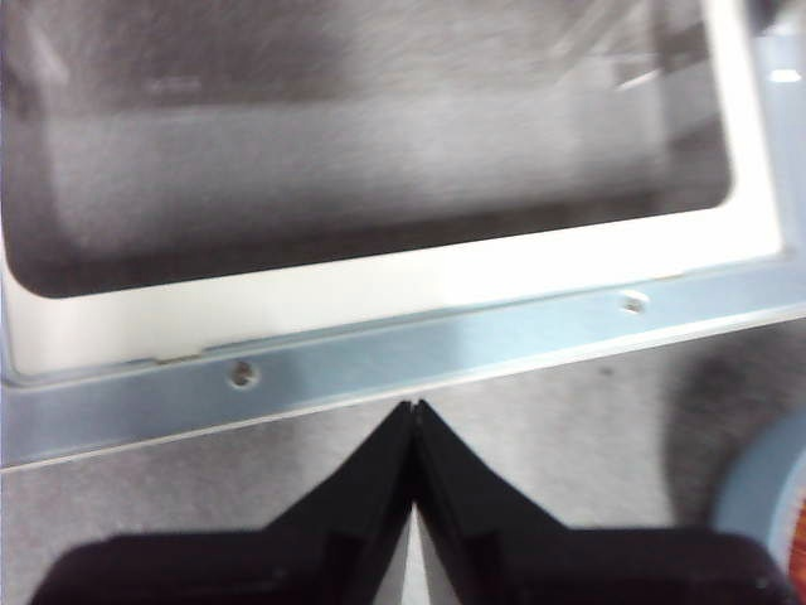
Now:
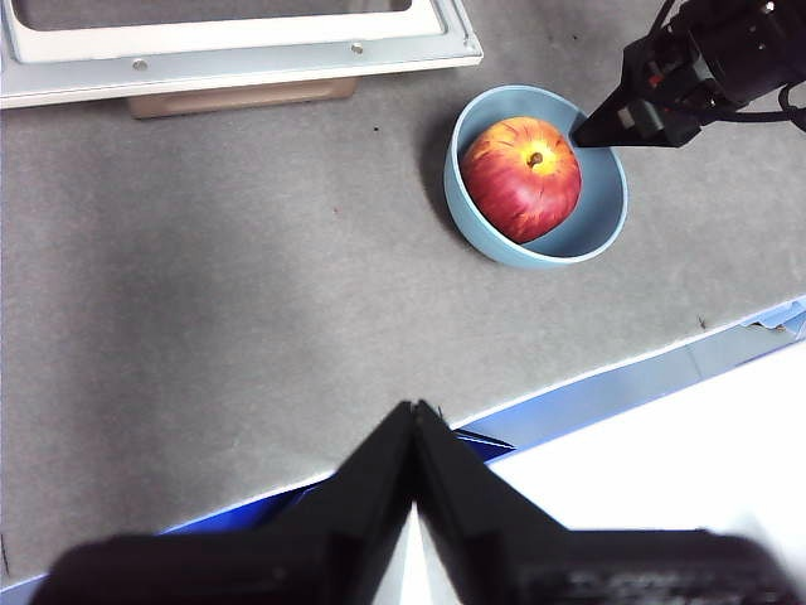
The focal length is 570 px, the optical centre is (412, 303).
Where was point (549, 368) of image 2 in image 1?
out of view
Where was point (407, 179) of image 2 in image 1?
[643, 468]
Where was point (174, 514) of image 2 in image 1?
out of view
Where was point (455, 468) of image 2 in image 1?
on the gripper
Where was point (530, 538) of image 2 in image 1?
on the gripper
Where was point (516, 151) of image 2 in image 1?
out of view
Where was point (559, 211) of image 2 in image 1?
out of view
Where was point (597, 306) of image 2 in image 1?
out of view
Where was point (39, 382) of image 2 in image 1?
out of view
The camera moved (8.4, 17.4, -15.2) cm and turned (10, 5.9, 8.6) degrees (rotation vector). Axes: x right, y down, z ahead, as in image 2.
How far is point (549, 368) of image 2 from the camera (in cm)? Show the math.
Same point in image 1: out of view, so can't triangulate
Depth ≈ 37.0 cm
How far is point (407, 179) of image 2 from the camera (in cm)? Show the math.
Same point in image 1: (643, 468)
Lens distortion: small
With the camera's turn undone = (643, 468) rotated by (-10, -5.9, -8.6) degrees = (619, 539)
Parallax in y = 539 − 179 = 360 px
Pixels from centre = 539 − 303 = 236 px
Depth = (focal length × move down − pixels from centre × move ahead) ÷ parallax = (570 × 17.4 − 236 × (-15.2)) ÷ 360 = (9918 − (-3587.2)) ÷ 360 = 13505.2 ÷ 360 = 37.5 cm
